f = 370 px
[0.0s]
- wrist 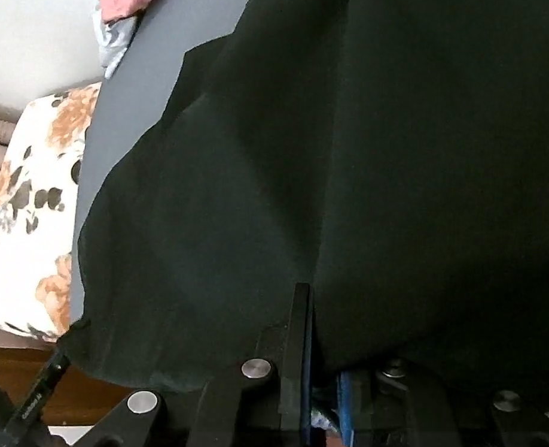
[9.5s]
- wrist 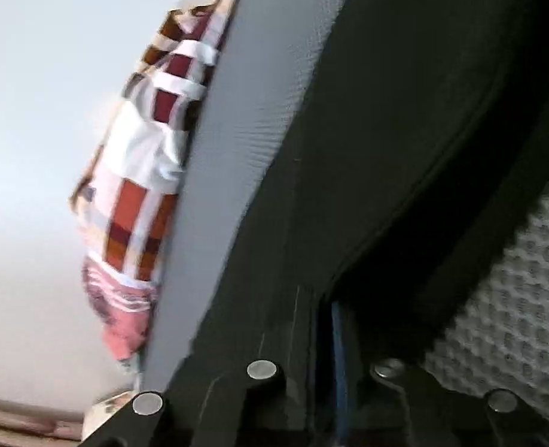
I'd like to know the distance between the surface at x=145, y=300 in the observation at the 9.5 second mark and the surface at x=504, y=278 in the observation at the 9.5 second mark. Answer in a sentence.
The surface at x=145, y=300 in the observation at the 9.5 second mark and the surface at x=504, y=278 in the observation at the 9.5 second mark sit about 0.638 metres from each other.
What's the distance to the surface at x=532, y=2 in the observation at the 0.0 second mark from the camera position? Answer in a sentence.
The picture puts the surface at x=532, y=2 in the observation at the 0.0 second mark at a depth of 0.076 metres.
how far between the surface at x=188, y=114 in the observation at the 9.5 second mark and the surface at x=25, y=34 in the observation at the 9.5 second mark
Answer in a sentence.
As the crow flies, the surface at x=188, y=114 in the observation at the 9.5 second mark to the surface at x=25, y=34 in the observation at the 9.5 second mark is 0.345 metres.
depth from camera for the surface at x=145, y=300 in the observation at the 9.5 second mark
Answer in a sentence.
The camera depth at the surface at x=145, y=300 in the observation at the 9.5 second mark is 0.643 metres.
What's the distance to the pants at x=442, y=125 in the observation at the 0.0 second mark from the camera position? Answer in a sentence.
The distance between the camera and the pants at x=442, y=125 in the observation at the 0.0 second mark comes out to 0.095 metres.
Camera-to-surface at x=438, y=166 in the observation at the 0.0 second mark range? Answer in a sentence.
The depth of the surface at x=438, y=166 in the observation at the 0.0 second mark is 0.092 metres.
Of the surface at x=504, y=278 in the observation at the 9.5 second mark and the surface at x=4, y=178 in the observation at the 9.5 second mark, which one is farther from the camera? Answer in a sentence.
Comparing how far the surface at x=4, y=178 in the observation at the 9.5 second mark and the surface at x=504, y=278 in the observation at the 9.5 second mark are from the camera, the farther is the surface at x=4, y=178 in the observation at the 9.5 second mark.
